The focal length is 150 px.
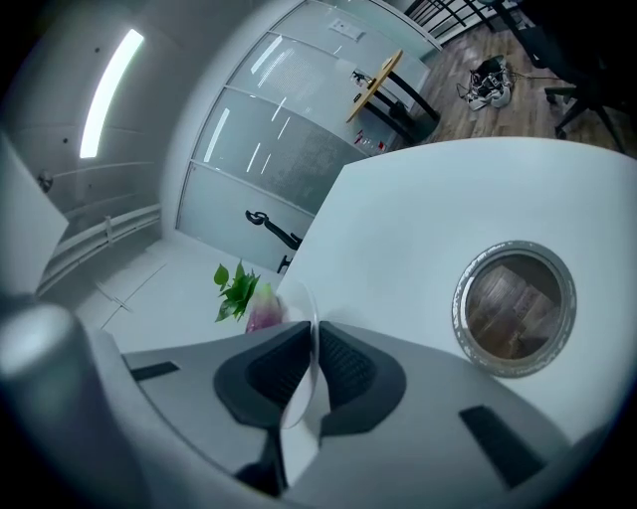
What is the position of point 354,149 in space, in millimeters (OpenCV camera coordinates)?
(483, -1303, 1687)

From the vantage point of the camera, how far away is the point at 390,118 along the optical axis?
113.9cm

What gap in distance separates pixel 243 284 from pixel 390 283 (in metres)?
0.385

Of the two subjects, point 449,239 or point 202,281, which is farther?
point 202,281

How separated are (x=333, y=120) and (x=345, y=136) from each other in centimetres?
24.8

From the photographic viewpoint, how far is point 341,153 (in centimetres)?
170.4

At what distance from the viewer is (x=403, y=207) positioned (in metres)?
0.144

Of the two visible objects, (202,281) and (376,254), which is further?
(202,281)

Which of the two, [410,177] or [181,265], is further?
[181,265]

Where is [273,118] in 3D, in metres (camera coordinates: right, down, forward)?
(-0.530, -1.595, 1.426)

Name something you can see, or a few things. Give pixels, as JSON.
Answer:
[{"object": "eggplant", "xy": [266, 311]}]

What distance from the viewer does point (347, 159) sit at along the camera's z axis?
5.720ft

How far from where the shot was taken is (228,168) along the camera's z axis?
5.337 feet

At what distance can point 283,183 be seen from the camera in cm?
180.9

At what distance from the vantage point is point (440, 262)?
0.089 meters

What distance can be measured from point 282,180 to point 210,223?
1225 millimetres

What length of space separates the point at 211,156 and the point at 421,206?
2.343 meters

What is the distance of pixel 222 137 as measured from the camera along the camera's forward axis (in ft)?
4.710
